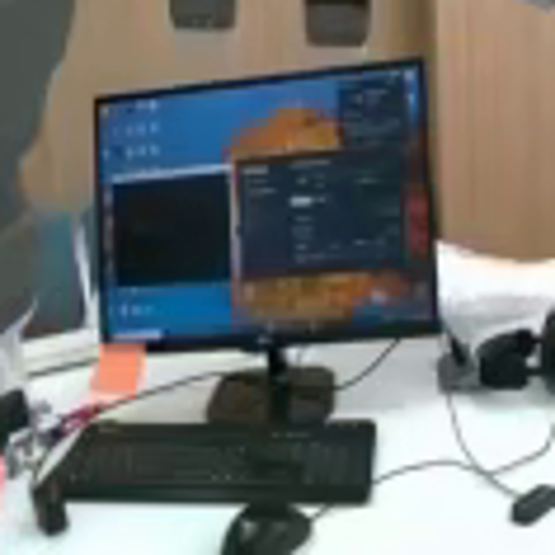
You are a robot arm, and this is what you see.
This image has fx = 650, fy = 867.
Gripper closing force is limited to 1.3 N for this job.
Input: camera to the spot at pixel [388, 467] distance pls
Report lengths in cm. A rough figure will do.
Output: ~86 cm.
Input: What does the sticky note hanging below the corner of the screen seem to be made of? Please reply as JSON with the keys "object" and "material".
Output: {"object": "sticky note", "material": "paper"}
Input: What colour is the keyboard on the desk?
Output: Black
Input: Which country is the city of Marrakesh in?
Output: Marrakesh is in Morocco.
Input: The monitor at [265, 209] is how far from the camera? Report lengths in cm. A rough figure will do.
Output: ~102 cm.
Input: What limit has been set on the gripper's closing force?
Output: 1.3 N
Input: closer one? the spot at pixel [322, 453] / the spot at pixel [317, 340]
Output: The spot at pixel [322, 453].
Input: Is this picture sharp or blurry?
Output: Quite blurry
